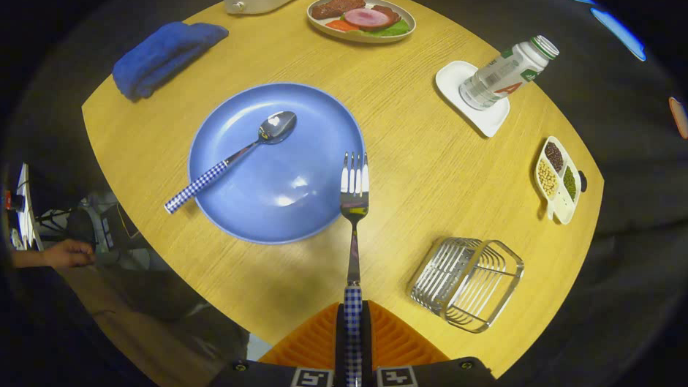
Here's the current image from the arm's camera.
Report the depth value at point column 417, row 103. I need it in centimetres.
about 32.4 cm
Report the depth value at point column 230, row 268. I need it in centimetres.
about 24.9 cm
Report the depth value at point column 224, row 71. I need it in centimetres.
about 29.7 cm
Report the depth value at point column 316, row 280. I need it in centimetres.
about 26.0 cm
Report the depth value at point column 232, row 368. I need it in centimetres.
about 5.6 cm
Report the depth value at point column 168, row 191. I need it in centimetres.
about 25.4 cm
